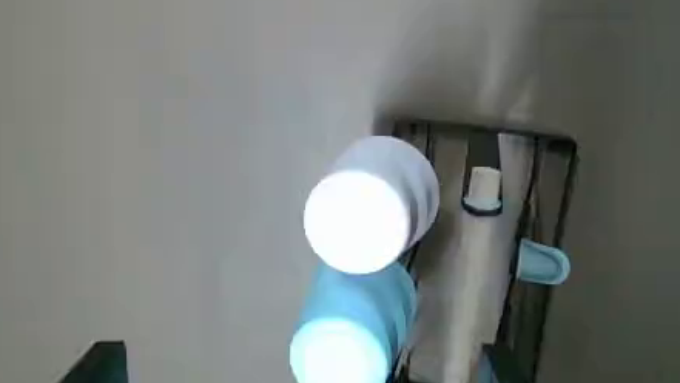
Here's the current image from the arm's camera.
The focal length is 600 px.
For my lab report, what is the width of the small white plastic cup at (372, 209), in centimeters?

Around 5.7 centimeters

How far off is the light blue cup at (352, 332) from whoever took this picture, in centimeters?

Around 32.6 centimeters

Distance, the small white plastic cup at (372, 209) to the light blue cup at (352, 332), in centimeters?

Around 7.2 centimeters

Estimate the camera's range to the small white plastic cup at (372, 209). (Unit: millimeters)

Around 309 millimeters

